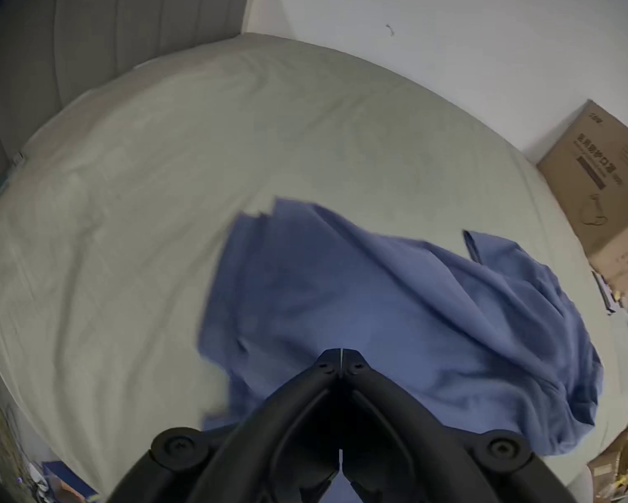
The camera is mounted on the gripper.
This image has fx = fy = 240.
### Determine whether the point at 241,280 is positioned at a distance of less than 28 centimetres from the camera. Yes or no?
Yes.

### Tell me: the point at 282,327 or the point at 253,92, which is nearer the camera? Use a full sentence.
Looking at the point at 282,327 and the point at 253,92, what sits nearer the lens is the point at 282,327.

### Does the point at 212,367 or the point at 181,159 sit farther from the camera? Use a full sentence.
Ranking the point at 212,367 and the point at 181,159 by depth, the farther comes out as the point at 181,159.

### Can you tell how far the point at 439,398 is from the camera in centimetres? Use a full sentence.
Looking through the camera, the point at 439,398 is about 14.0 centimetres away.

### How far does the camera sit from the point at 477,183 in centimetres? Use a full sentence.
The distance between the camera and the point at 477,183 comes out to 34.5 centimetres.

